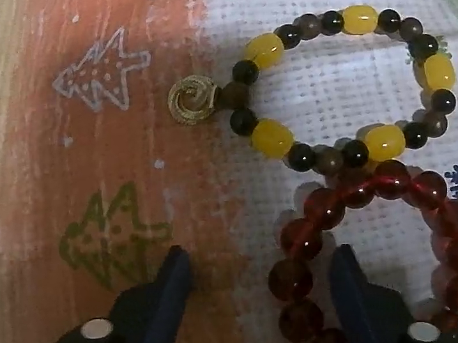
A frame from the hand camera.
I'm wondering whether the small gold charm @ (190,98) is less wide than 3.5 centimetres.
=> Yep.
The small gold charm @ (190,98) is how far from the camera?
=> Its depth is about 14.4 centimetres.
